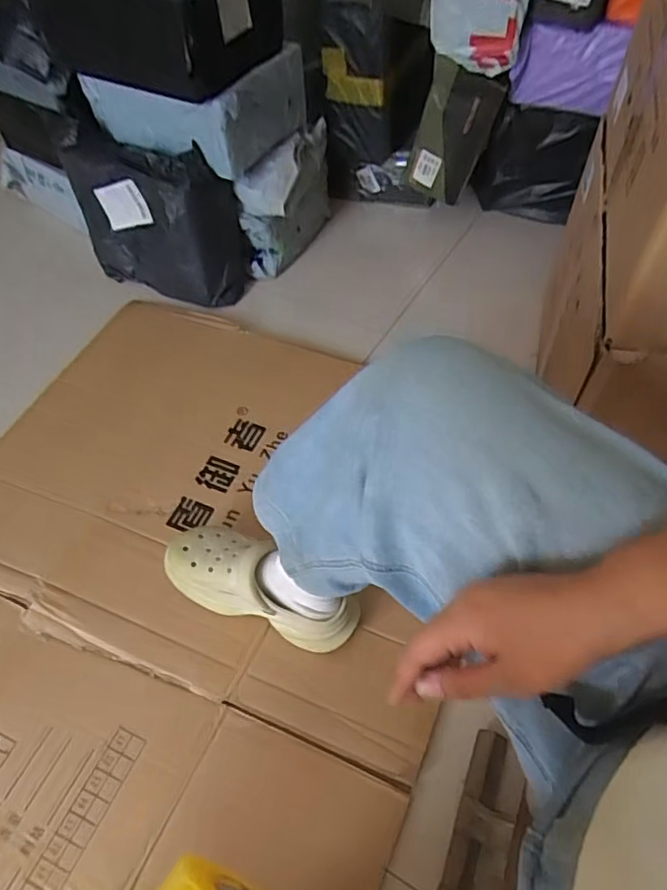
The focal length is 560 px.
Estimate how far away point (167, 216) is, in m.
1.057
